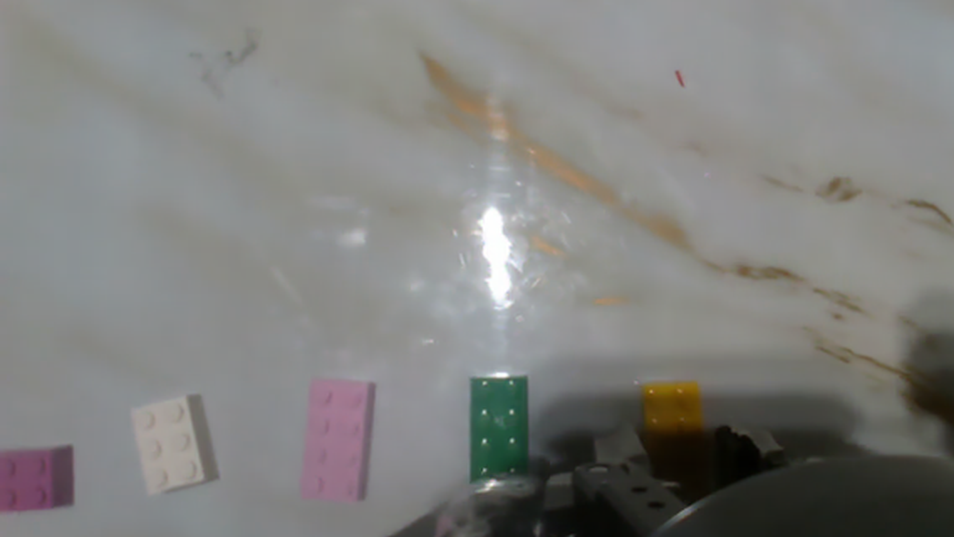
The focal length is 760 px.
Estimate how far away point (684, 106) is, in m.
0.229
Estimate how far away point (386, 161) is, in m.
0.225
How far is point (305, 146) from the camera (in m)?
0.225
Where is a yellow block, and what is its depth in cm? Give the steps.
Pixel: (673, 398)
Edge pixels: (645, 409), (702, 406)
Apparent span = √((702 - 645)² + (409 - 406)²) = 57 px
Physical span ≈ 1.6 cm
Depth = focal length × physical span / apparent span = 760 × 1.6 / 57 = 21.3 cm
